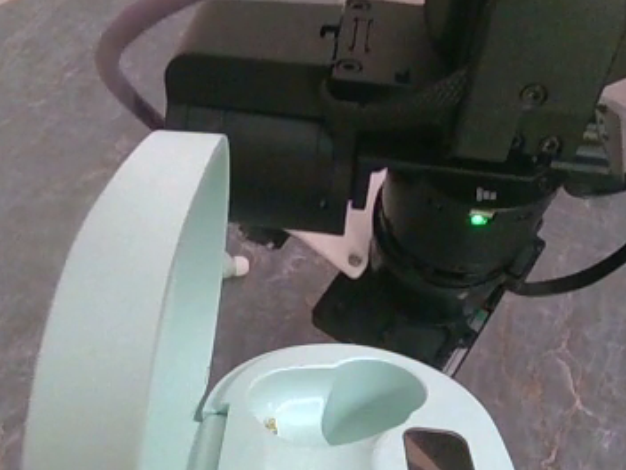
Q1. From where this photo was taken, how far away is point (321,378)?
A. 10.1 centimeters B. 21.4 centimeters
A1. A

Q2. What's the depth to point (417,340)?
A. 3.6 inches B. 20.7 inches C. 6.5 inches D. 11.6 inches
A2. D

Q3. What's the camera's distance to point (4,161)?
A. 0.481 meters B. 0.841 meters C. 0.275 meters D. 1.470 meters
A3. A

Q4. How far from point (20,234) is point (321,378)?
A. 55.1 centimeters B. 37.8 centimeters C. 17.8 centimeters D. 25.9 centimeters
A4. B

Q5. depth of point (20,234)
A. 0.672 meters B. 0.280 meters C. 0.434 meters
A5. C

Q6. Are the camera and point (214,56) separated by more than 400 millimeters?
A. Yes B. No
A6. B

